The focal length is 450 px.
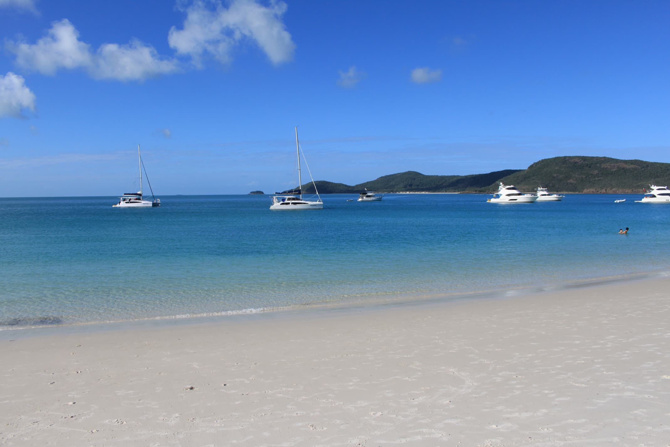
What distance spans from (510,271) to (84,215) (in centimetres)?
7220

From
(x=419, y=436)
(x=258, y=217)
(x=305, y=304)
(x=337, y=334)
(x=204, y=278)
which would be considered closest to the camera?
(x=419, y=436)

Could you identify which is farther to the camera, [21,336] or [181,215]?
[181,215]

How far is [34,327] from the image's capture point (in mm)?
9930

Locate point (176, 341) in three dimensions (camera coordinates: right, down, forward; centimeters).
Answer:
(-303, 225, 860)

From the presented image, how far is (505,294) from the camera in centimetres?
1310

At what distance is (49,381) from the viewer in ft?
21.2

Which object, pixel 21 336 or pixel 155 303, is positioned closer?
pixel 21 336

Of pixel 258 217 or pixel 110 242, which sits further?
pixel 258 217

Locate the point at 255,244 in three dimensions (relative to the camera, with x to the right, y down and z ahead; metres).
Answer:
(-5.01, 1.30, 28.39)

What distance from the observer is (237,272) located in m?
17.6

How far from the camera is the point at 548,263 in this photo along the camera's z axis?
64.4ft

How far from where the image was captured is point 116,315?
11164 mm

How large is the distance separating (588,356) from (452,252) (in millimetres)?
16217

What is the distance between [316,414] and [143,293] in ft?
33.8

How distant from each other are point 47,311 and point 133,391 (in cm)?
718

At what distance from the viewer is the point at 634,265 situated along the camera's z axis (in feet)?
61.0

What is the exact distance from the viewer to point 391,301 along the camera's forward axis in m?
12.5

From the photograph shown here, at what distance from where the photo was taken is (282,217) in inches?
2355

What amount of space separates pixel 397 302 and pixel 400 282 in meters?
3.08

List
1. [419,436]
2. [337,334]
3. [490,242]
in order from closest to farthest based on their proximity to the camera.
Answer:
1. [419,436]
2. [337,334]
3. [490,242]

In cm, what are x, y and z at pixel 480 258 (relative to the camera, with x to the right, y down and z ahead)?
(686, 162, 2119)

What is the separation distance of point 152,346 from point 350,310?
4872mm
